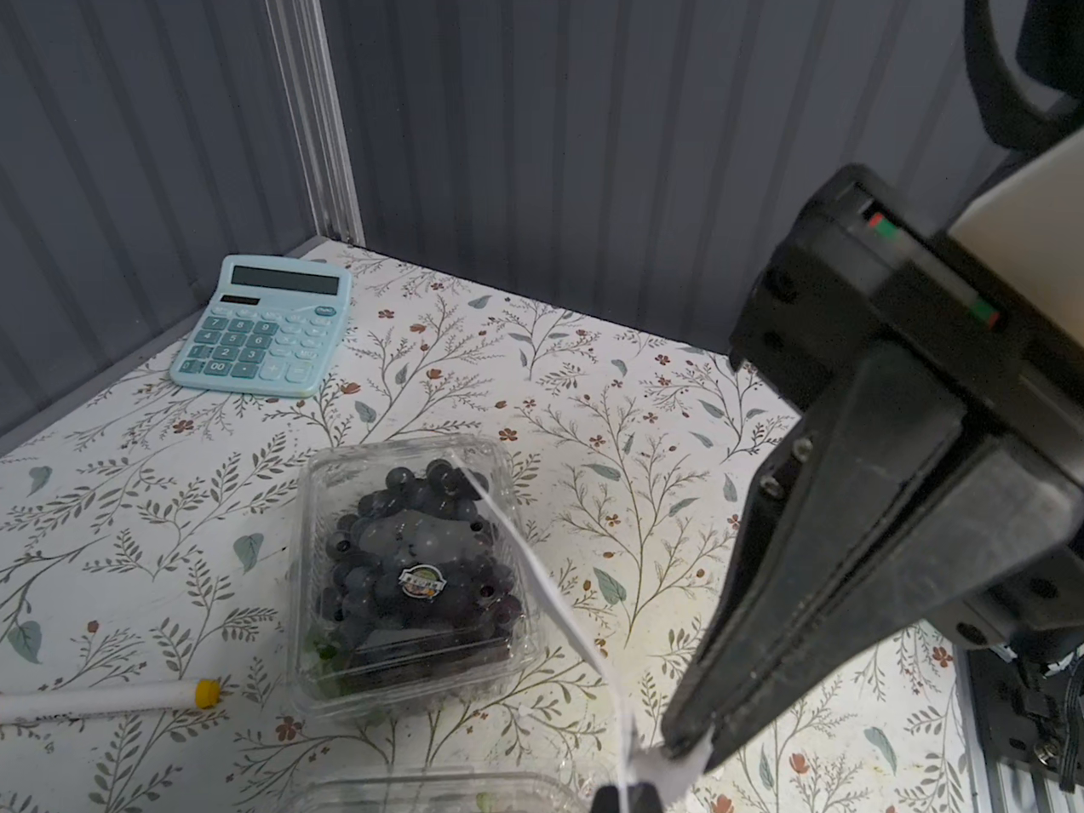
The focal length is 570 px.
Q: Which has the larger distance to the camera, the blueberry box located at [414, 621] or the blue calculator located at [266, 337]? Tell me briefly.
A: The blue calculator.
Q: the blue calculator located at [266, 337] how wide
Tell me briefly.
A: 0.124 m wide.
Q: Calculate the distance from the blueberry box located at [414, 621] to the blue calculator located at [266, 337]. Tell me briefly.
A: About 0.351 m, straight-line.
